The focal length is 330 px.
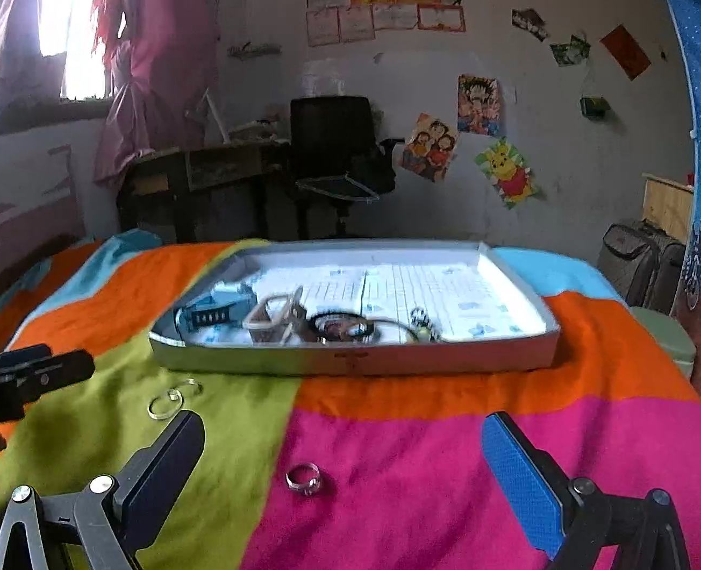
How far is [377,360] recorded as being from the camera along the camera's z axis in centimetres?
23.0

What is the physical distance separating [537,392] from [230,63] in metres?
2.313

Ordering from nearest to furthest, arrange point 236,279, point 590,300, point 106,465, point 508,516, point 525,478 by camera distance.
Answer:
point 525,478
point 508,516
point 106,465
point 590,300
point 236,279

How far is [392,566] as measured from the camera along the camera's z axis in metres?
0.117

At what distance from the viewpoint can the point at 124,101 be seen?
0.916m

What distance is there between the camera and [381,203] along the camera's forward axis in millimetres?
1997

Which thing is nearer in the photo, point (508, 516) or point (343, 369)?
point (508, 516)

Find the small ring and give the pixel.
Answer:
(304, 478)

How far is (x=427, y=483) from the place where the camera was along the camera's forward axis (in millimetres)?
159

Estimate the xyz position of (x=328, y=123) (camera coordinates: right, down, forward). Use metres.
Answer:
(-0.115, -0.894, 1.666)

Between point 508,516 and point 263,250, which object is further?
point 263,250

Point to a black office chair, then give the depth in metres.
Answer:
(333, 145), 1.668 metres

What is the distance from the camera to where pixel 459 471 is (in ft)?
0.535

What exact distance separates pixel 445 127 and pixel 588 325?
1.784 meters

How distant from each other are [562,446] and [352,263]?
0.348 m

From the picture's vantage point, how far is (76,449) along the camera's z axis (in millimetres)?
153

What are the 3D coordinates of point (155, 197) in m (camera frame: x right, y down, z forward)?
(-0.659, -0.318, 0.963)

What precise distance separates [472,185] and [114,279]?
1866 mm

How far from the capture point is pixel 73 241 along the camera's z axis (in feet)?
2.712
